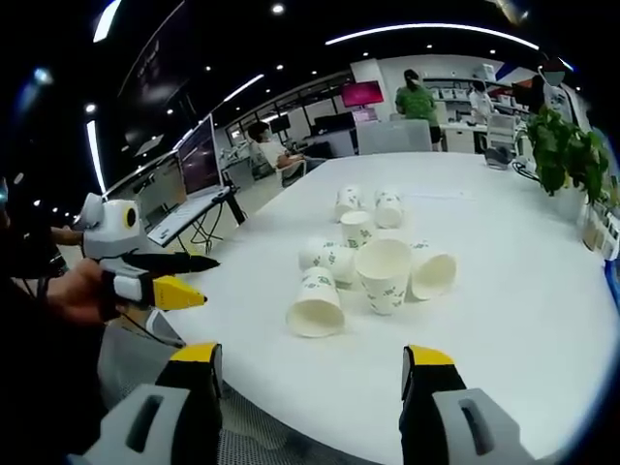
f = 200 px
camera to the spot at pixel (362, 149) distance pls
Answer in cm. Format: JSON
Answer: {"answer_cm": 109.4}
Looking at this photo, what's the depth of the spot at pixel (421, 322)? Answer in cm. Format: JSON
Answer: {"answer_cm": 23.0}
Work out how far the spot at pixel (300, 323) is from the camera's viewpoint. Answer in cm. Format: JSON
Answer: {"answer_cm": 26.8}
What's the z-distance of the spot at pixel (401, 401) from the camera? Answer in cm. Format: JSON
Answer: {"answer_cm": 15.9}
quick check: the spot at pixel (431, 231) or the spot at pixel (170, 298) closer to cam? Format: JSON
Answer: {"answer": "spot at pixel (170, 298)"}
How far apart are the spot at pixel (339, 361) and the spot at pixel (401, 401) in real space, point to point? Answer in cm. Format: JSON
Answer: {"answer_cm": 9.5}
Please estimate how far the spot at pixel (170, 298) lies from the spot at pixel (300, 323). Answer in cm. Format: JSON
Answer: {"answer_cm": 17.5}
